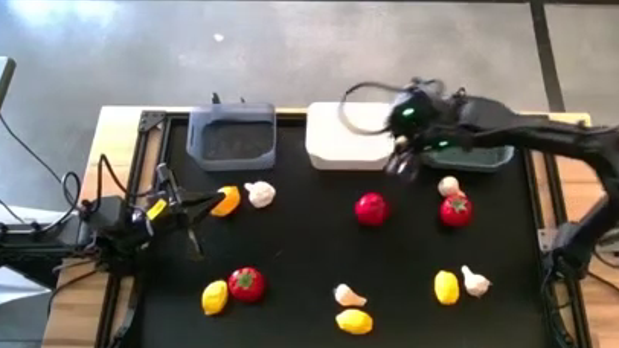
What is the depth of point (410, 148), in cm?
94.0
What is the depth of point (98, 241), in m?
0.834
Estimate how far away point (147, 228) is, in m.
0.859
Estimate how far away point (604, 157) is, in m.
0.673
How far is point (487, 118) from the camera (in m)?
0.756
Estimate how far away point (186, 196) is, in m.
0.881
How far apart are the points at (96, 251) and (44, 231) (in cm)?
11.1
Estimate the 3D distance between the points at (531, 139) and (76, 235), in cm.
77.8
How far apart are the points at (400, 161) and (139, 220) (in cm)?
48.5
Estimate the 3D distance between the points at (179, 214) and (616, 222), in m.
0.742
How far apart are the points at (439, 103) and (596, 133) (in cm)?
23.6
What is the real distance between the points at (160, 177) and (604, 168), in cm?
72.3
